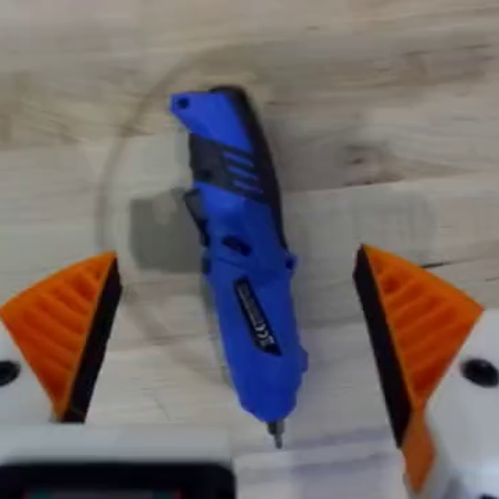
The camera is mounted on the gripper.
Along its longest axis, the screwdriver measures 19.7 cm.
